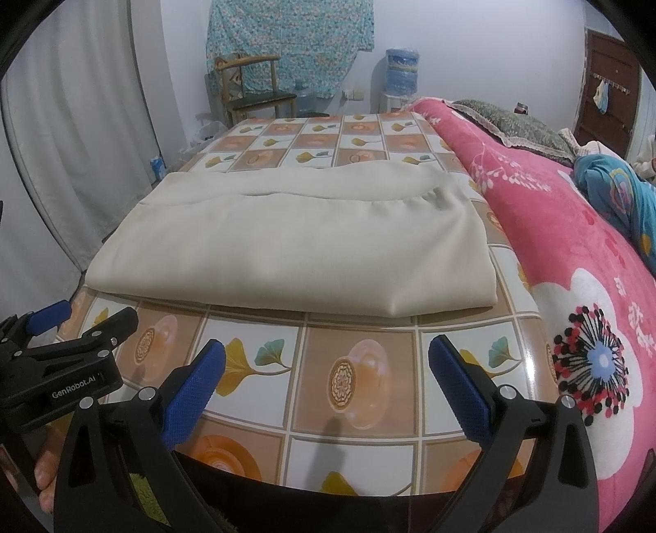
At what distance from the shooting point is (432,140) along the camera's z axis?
0.468 meters

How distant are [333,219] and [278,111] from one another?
1.752 meters

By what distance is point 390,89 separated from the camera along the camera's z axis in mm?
1496

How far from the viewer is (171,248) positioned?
224 millimetres

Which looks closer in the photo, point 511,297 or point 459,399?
point 459,399

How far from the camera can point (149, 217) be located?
0.288 metres

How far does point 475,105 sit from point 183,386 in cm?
86.6

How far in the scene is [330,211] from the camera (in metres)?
0.248

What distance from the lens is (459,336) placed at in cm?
18.7

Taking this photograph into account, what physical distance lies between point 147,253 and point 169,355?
0.377ft

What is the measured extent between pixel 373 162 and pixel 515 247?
0.219 meters

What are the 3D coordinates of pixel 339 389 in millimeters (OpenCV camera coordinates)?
(11, 90, 175)

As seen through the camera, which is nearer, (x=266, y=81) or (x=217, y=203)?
(x=217, y=203)

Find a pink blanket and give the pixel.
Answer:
(574, 254)

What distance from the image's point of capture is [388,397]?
168 mm

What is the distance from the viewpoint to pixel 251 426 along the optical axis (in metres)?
0.155

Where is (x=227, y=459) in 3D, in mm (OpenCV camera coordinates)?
(-72, 140, 137)
